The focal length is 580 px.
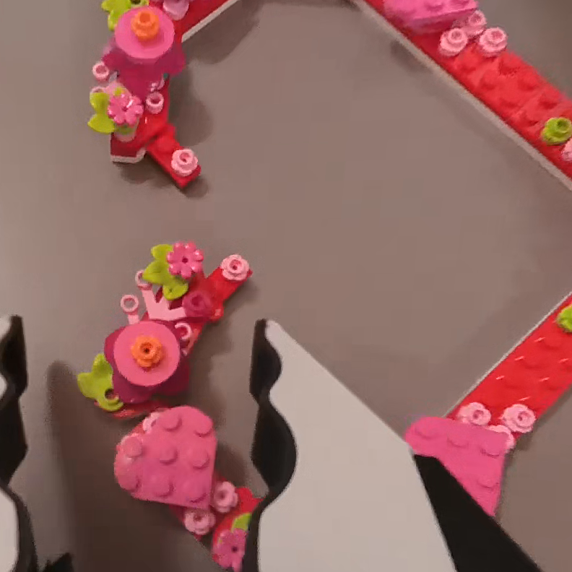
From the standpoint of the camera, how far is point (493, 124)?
0.703 feet

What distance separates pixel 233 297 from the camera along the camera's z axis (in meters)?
0.175

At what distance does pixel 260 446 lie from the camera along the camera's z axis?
0.346 feet

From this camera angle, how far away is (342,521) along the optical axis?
0.080 meters

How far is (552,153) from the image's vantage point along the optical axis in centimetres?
20.6

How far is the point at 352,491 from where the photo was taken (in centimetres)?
8.6

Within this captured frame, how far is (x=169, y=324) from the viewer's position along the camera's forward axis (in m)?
0.152

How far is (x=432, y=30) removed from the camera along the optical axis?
0.212 metres

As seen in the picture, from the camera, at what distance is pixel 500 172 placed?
20.9 centimetres
